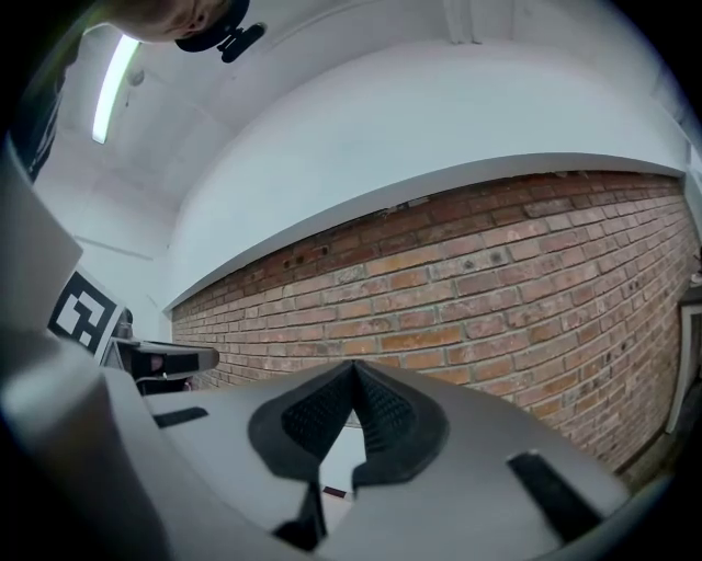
Query: is the surface at (429, 146) further away than 70 cm from cam
A) No
B) Yes
Result: A) No
Query: How far into the scene is the surface at (294, 141), counting from the camera?
A) 112.0 cm
B) 61.9 cm
Result: B) 61.9 cm
Query: How far do you reckon the surface at (335, 209) is from the surface at (429, 146)?
A) 32.7 cm
B) 18.1 cm
C) 10.0 cm
D) 59.1 cm
Result: A) 32.7 cm
Query: How far is the surface at (240, 358) located from the surface at (352, 421)?
A) 131.2 cm
B) 64.4 cm
C) 15.6 cm
D) 31.7 cm
Result: B) 64.4 cm
